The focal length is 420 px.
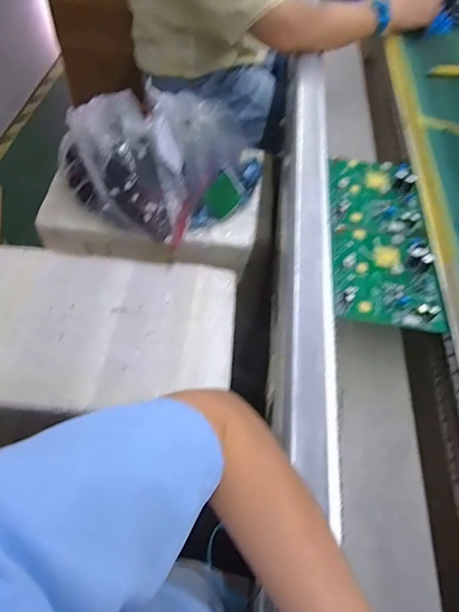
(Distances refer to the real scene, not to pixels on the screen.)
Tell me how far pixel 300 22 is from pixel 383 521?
779mm

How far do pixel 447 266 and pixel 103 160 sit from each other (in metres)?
0.557

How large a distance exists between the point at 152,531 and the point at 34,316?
563 millimetres

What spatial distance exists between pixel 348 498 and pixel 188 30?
2.998 ft

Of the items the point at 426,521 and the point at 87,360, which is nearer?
the point at 426,521

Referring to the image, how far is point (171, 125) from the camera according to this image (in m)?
0.739

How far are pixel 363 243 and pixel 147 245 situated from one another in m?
0.428

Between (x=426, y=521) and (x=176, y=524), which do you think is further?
(x=426, y=521)

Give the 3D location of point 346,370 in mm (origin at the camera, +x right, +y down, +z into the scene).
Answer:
(147, 80, 542)

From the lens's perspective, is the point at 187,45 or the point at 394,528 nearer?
the point at 394,528

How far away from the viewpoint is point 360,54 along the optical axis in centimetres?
94.8

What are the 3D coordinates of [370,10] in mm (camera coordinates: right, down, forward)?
(259, -545, 748)

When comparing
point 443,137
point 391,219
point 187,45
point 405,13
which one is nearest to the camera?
point 391,219

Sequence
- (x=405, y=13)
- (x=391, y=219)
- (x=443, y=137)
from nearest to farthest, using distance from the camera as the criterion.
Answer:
(x=391, y=219) < (x=443, y=137) < (x=405, y=13)

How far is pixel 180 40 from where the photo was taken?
88.6 centimetres

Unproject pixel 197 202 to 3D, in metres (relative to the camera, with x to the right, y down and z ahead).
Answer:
(-0.063, -0.198, 0.784)

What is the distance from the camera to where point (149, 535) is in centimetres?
20.7

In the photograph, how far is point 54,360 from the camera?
0.645 m

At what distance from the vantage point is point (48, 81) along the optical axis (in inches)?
81.96

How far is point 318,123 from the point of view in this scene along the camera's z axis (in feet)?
2.017

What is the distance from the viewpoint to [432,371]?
0.472 meters

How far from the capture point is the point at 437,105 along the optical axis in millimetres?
718

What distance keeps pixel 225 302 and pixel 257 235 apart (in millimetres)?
173
